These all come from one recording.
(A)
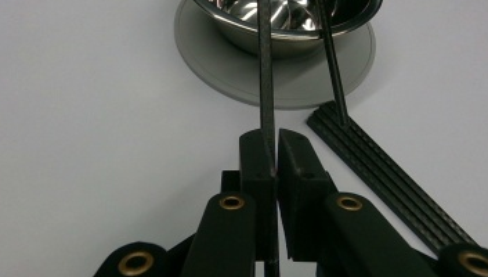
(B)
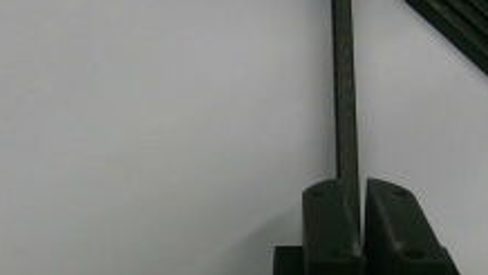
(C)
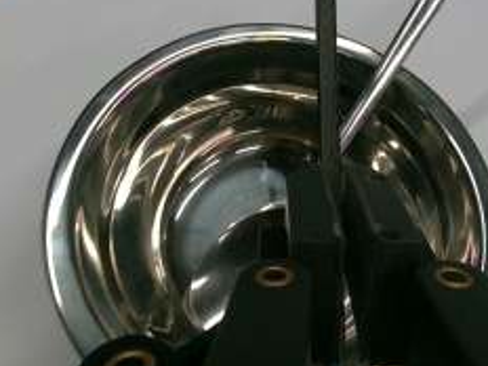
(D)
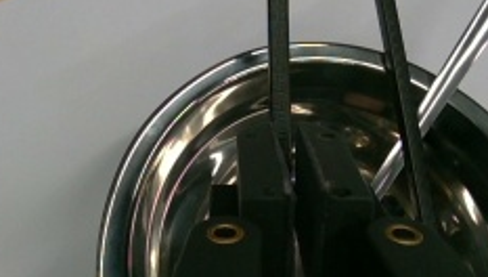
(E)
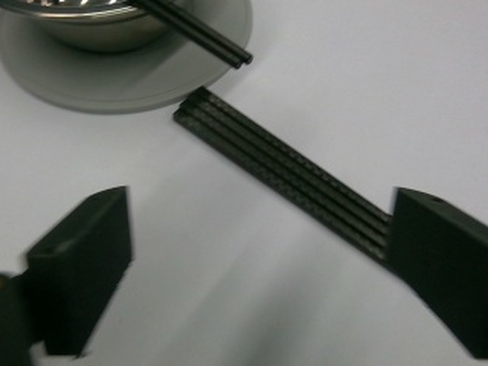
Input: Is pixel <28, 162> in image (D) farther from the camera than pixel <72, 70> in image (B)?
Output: Yes.
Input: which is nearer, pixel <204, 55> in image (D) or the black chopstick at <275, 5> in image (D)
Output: black chopstick at <275, 5> in image (D)
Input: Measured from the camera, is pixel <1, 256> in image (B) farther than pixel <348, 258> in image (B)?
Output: Yes.
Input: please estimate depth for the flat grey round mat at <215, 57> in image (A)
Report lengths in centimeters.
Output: 21.4
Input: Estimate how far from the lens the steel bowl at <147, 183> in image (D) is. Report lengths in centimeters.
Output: 12.8
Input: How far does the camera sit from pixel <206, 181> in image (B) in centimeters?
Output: 12.7
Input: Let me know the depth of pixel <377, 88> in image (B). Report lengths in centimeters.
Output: 14.0
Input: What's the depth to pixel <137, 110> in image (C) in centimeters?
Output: 15.5
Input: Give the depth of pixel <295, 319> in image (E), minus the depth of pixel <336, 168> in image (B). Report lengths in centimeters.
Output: 2.1
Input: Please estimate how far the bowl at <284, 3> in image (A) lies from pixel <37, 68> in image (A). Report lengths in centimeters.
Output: 18.2
